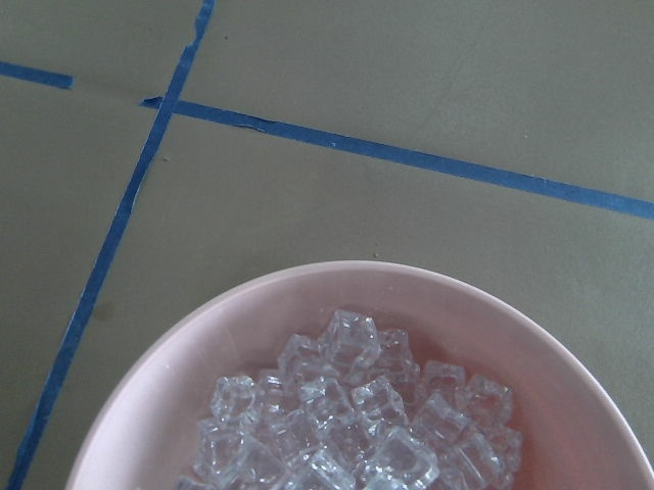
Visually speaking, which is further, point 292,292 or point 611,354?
point 611,354

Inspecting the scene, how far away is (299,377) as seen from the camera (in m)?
0.221

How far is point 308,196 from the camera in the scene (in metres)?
0.289

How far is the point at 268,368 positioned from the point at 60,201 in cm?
18.1

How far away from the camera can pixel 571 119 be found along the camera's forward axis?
0.290 m

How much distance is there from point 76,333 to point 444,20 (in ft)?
0.997

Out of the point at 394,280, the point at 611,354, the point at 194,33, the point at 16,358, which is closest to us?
the point at 394,280

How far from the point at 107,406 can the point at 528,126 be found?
27.0 cm

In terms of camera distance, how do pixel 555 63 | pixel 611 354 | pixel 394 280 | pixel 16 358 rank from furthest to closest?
pixel 555 63, pixel 16 358, pixel 611 354, pixel 394 280

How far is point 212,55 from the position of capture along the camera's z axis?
319 millimetres

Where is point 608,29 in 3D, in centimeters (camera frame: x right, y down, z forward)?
(18.1, -13.9, 30.4)

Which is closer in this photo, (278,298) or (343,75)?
(278,298)

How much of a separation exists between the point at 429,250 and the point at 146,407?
169 mm

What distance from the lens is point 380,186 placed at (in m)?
0.287

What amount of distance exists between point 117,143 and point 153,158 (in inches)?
1.12

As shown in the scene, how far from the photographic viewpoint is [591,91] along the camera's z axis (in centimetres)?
29.4

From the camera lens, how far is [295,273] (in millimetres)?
178

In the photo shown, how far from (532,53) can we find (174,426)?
0.987 feet

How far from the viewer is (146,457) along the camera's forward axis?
0.660 feet

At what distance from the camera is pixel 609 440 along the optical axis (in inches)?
6.36

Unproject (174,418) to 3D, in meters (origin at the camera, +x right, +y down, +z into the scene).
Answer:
(-0.069, 0.078, 0.210)

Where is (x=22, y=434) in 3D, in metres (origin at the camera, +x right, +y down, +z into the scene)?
(-0.172, 0.107, 0.264)
